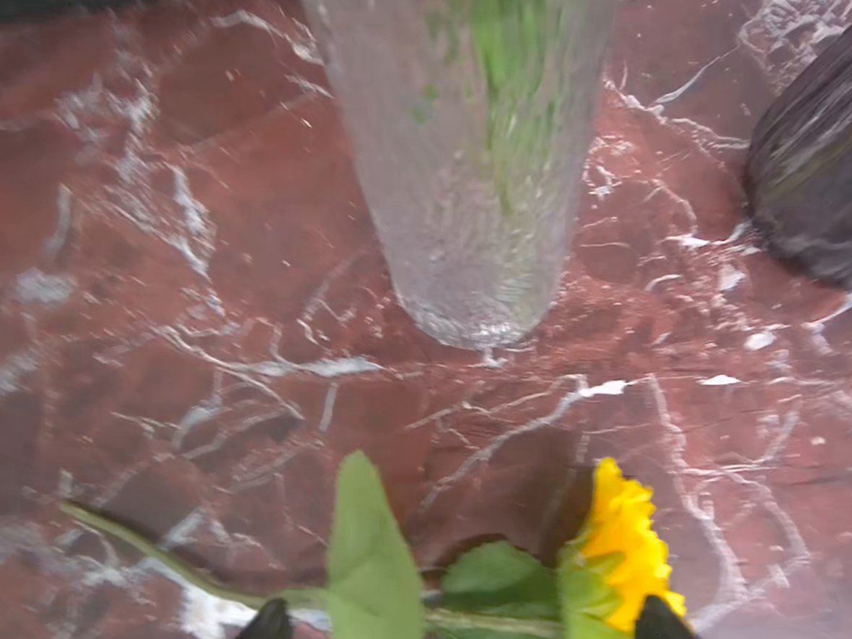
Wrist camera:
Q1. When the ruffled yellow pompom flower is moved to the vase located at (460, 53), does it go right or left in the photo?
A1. left

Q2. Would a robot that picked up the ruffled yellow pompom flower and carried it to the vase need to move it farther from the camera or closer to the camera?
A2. closer

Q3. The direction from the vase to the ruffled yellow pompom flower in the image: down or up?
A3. down

